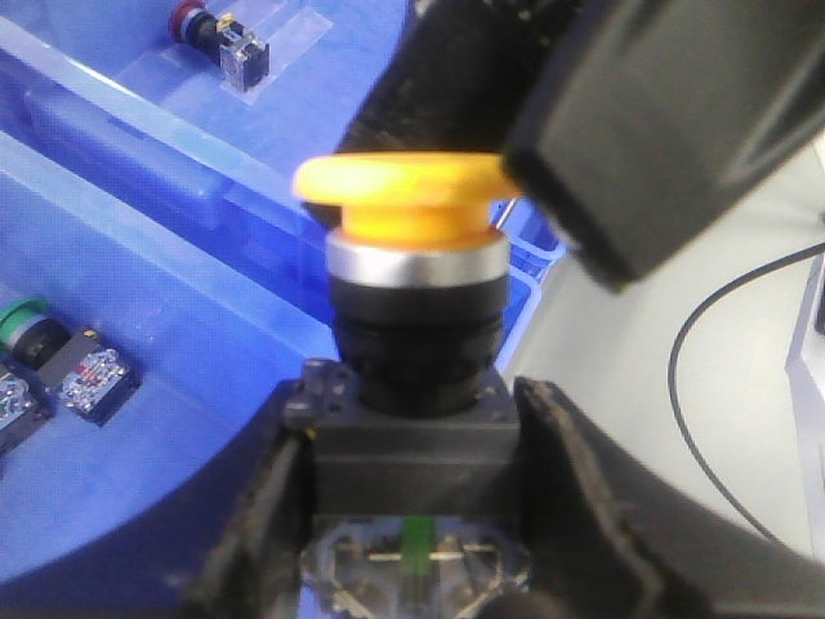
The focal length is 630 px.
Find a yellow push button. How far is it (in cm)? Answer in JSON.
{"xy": [410, 200], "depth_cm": 8.2}
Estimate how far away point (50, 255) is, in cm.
30.4
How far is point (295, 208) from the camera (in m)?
0.268
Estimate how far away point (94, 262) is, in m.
0.279
